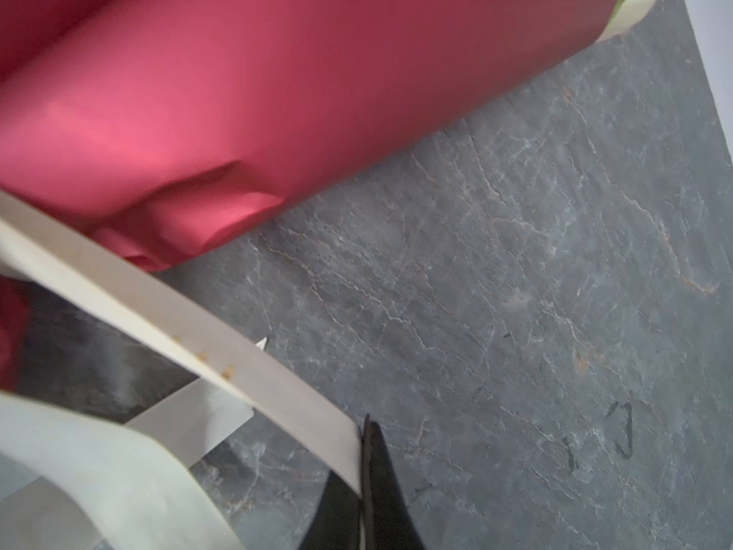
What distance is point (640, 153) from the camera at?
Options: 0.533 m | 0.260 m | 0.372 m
0.260 m

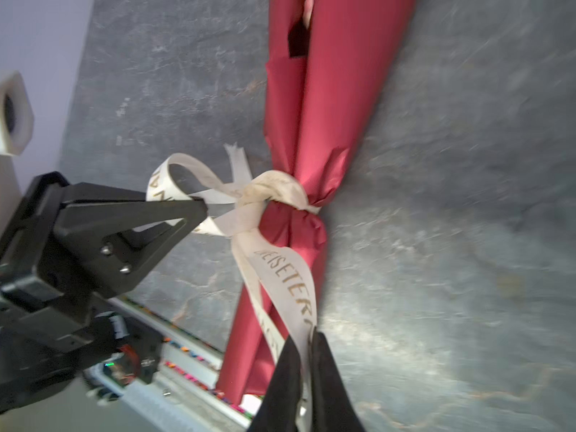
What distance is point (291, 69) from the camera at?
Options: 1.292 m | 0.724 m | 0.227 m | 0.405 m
0.227 m

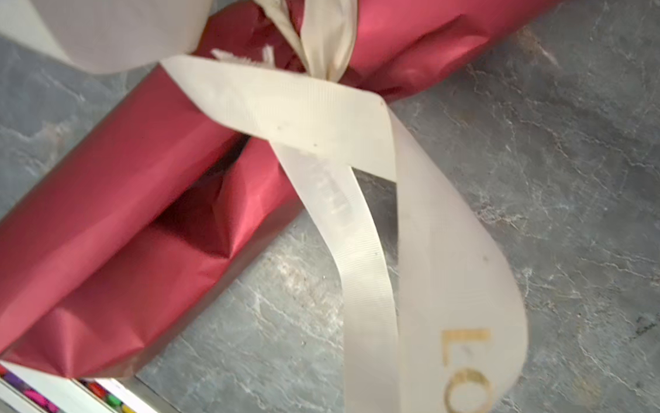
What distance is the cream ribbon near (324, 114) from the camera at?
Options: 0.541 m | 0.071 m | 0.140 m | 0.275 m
0.140 m

